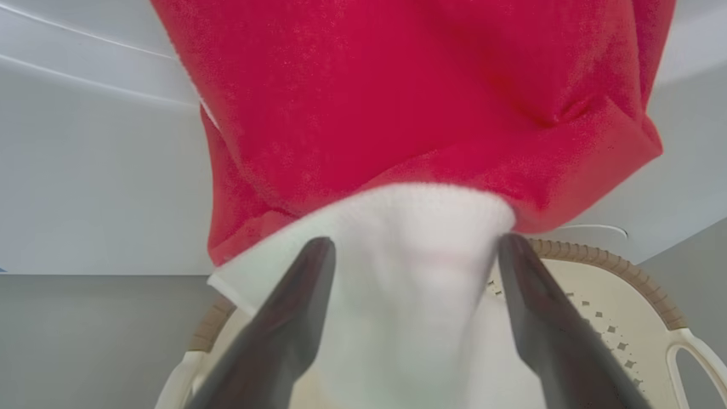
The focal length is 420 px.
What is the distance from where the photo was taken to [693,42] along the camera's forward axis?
5.19 inches

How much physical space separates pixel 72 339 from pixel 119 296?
0.139ft

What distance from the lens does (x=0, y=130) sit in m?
0.169

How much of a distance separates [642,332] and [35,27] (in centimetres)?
31.4

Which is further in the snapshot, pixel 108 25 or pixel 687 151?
pixel 687 151

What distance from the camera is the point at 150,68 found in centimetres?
15.3

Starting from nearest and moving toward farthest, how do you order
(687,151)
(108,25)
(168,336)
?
(108,25)
(687,151)
(168,336)

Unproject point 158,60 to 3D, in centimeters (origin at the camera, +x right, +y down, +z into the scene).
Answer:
(-7.2, -5.0, 15.0)

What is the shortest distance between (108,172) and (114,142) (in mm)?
23

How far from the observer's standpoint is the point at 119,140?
0.179 metres

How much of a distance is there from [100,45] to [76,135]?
0.047 metres

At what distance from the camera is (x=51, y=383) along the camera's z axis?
33.1 cm

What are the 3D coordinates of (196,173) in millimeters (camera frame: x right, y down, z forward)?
(-76, -14, 199)

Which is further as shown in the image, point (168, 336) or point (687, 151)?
point (168, 336)

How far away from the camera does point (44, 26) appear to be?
139 mm

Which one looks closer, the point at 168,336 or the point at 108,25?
the point at 108,25

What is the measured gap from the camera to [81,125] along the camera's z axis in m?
0.171

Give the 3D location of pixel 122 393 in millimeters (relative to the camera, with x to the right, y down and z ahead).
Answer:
(-178, 140, 332)

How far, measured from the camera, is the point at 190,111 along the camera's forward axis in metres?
0.168

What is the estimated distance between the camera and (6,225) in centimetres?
23.5

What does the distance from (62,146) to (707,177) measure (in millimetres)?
309

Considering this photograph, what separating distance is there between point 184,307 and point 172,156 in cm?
20.8

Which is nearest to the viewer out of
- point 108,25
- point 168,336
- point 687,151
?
point 108,25
